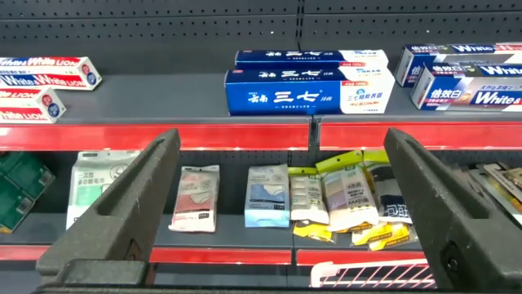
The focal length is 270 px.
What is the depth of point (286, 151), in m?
0.824
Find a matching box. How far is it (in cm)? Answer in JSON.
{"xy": [455, 86], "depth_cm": 37.1}
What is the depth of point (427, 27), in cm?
57.5
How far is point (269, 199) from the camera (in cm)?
74.4
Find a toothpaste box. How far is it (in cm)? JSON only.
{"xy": [62, 73], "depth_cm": 43.8}
